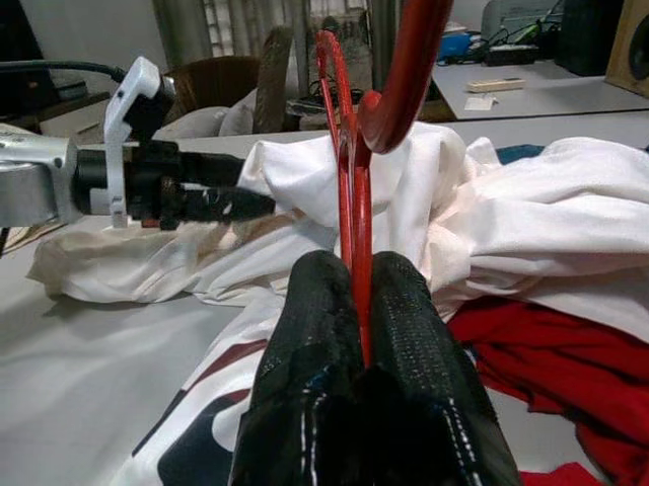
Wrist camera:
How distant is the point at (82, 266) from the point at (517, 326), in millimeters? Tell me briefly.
Around 345 mm, point to point.
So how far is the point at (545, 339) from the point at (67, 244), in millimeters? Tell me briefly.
Somewhere around 373 mm.
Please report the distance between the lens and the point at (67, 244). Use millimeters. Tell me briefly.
That's 357 mm.
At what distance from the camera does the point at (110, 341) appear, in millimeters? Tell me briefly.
Close to 334 mm.
